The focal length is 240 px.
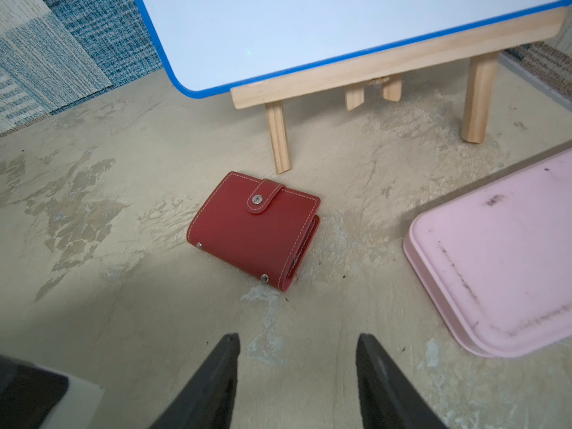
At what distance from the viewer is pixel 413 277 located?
17.8 centimetres

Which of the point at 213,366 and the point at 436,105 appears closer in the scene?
the point at 213,366

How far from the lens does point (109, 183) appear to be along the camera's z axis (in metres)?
0.320

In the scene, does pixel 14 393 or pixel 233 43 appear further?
pixel 233 43

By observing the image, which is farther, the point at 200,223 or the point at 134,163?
the point at 134,163

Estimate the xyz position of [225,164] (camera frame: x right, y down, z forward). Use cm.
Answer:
(-7.0, -5.5, 28.4)

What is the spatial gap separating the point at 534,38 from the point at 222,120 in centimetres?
30.5

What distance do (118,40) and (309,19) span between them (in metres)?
0.427

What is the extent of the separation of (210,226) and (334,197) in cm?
11.8

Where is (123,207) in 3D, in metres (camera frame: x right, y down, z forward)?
(-0.190, -0.007, 0.292)

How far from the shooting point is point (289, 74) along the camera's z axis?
180 mm

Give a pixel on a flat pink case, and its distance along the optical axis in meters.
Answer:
(537, 241), 0.141 meters

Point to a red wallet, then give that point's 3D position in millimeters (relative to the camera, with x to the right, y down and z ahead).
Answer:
(255,230), at (-26, 12, 210)

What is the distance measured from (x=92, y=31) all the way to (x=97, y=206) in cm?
30.8

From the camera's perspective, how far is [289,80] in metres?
0.182

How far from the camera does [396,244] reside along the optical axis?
19.2 cm

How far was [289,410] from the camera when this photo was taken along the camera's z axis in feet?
0.527

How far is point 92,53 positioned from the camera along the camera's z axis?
43.3 centimetres

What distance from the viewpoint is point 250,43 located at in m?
0.183
